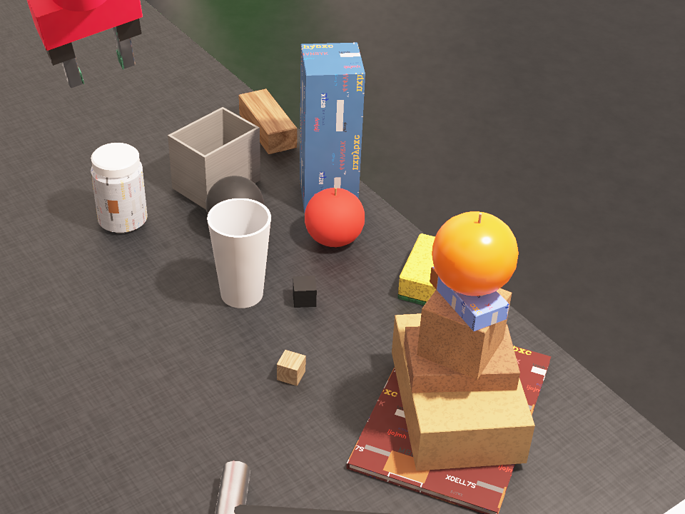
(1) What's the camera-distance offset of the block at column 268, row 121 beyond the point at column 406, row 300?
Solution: About 0.22 m.
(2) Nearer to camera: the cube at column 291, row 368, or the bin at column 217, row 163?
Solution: The cube.
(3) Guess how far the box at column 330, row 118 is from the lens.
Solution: About 1.28 m.
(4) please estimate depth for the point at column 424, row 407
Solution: About 1.03 m.
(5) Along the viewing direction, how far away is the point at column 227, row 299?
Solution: About 1.22 m.
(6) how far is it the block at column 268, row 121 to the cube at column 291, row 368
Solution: About 0.45 m.
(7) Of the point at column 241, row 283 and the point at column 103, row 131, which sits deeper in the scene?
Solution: The point at column 103, row 131.
